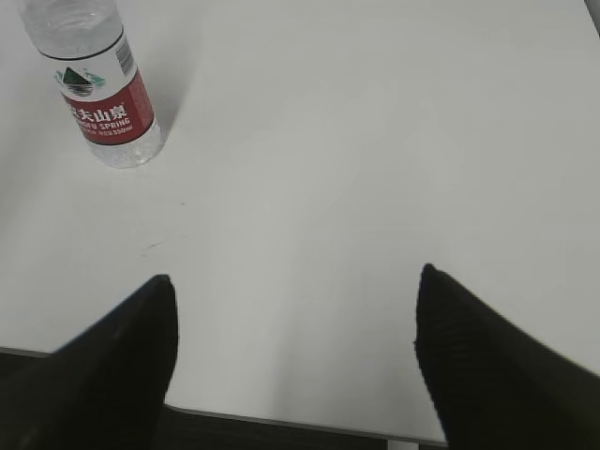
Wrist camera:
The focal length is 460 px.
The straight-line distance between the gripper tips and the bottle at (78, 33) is 289 millimeters.
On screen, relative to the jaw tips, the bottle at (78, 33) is higher.
